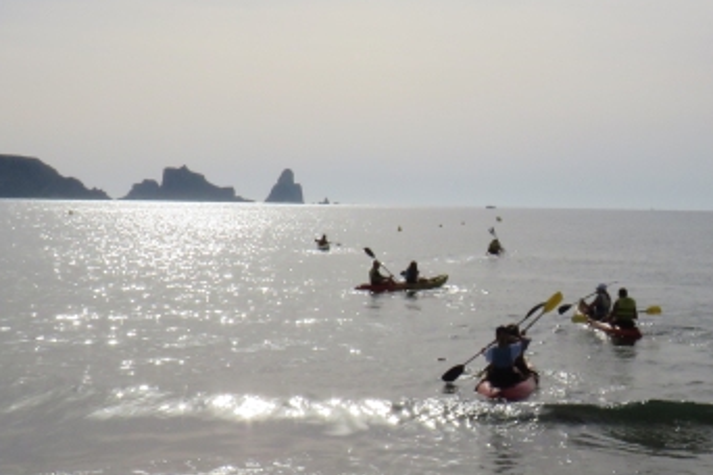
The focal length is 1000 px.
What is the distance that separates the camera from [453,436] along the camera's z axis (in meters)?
20.0

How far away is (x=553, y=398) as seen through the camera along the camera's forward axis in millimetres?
23640

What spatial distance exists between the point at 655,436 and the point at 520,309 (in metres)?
26.2

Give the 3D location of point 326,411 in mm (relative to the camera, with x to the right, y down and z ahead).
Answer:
(-635, 3951, 22437)

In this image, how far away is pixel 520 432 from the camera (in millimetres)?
20273

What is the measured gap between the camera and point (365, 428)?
2081 centimetres

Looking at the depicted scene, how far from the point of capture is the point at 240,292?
2152 inches

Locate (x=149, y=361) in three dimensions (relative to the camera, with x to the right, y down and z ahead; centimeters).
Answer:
(-591, 366, 2953)

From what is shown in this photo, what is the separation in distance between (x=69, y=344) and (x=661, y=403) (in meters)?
19.2

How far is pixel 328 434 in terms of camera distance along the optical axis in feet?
66.3

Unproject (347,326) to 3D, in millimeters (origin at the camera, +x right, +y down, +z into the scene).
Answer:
(-281, 3491, 38654)

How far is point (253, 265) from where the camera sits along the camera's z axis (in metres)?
79.1

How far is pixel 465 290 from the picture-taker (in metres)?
54.7

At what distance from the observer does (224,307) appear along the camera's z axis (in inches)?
1832

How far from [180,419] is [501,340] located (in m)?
7.80

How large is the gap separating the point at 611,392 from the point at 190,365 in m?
11.9
